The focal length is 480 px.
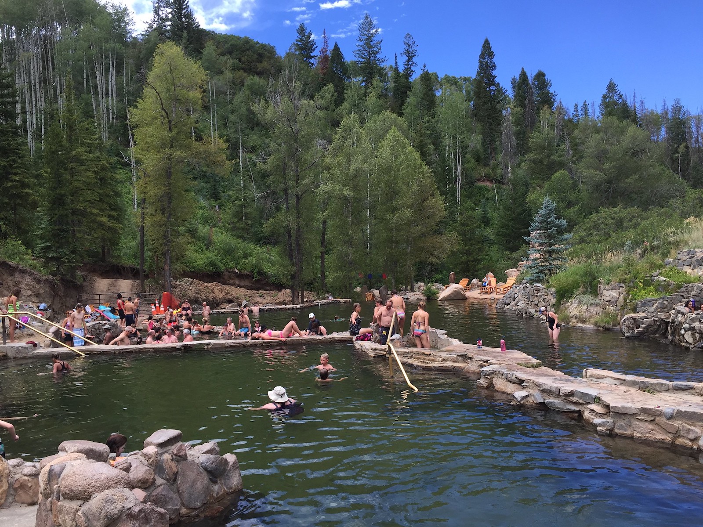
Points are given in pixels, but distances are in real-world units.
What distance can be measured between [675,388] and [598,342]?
25.4ft

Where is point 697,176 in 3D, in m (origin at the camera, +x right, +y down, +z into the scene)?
(47.21, -11.82, 64.75)

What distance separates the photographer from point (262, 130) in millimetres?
61312

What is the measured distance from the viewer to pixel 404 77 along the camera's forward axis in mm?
74750

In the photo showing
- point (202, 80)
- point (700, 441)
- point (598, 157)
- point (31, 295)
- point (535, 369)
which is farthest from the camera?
point (598, 157)

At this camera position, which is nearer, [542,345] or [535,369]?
[535,369]

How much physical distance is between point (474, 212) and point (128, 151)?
122 ft

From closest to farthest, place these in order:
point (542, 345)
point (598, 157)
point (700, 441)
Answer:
1. point (700, 441)
2. point (542, 345)
3. point (598, 157)

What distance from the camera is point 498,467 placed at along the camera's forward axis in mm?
6875

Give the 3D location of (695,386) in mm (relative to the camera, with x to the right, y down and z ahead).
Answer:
(6433, 2306, 8891)

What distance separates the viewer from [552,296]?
24.6m

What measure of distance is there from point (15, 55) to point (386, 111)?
4359 cm

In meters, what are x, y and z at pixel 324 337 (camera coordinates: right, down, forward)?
(-1.02, 2.82, 18.23)

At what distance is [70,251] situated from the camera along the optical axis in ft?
88.5

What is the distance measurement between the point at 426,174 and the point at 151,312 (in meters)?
25.6

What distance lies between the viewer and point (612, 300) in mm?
19953

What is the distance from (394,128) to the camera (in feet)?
133

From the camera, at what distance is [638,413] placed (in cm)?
791

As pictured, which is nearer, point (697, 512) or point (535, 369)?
point (697, 512)

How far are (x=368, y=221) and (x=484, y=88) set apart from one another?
47.4 meters

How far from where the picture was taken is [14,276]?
76.2 ft

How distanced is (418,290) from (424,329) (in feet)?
86.0

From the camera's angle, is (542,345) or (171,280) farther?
(171,280)
